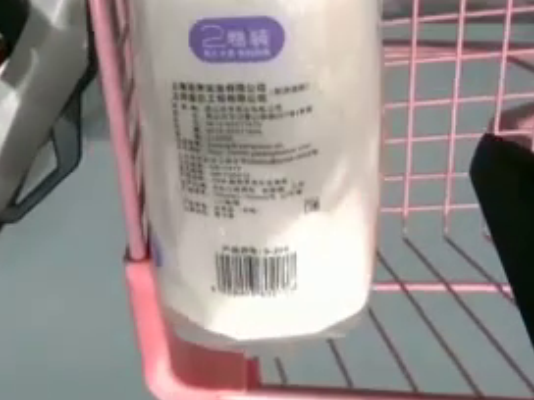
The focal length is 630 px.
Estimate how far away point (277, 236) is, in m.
0.19
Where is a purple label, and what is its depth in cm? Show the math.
Location: (238, 40)
Edges: (189, 39), (281, 39)
Apparent size = 281 - 189 = 92 px
True size ≈ 2.4 cm
Distance = focal length · true size / apparent size = 630 · 2.4 / 92 = 16.4 cm
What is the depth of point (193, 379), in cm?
26.9
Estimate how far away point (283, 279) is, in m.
0.20
